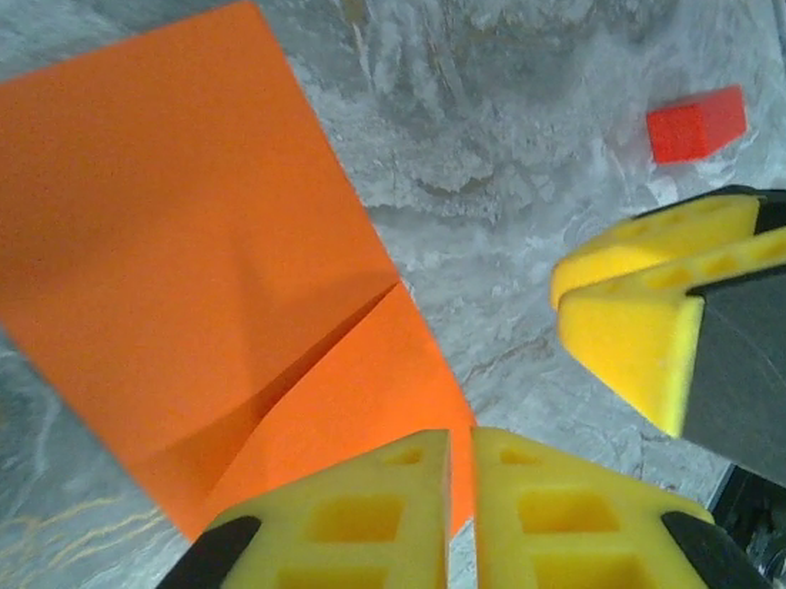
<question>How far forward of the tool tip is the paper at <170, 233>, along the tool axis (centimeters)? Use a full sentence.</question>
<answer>The axial distance from the jaws to the paper at <170, 233> is 6.7 centimeters.</answer>
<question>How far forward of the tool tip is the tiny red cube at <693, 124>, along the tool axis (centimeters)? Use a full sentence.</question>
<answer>The axial distance from the jaws to the tiny red cube at <693, 124> is 22.5 centimeters.</answer>
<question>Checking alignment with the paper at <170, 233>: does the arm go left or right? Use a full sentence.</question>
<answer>To reach the paper at <170, 233>, the hand has to go left.</answer>
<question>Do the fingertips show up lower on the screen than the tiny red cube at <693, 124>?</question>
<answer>Yes.</answer>
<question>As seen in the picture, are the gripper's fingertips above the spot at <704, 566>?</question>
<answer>Yes.</answer>
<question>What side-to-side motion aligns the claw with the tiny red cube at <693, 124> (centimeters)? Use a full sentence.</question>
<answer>The lateral shift required before the jaws line up with the tiny red cube at <693, 124> is 12.5 centimeters right.</answer>
